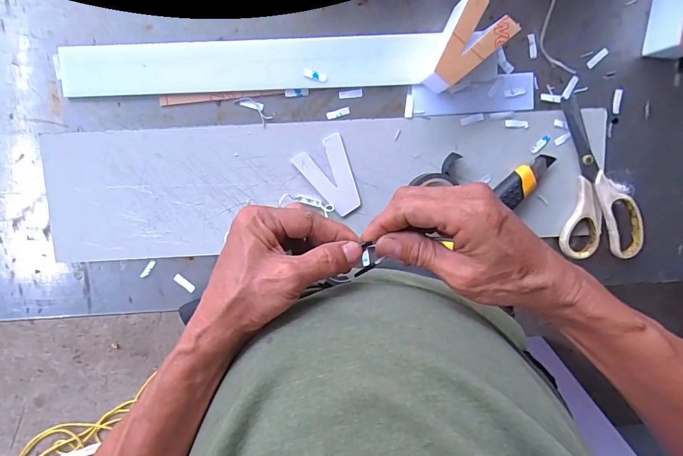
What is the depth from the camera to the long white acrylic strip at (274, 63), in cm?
41.7
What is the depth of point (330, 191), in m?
0.430
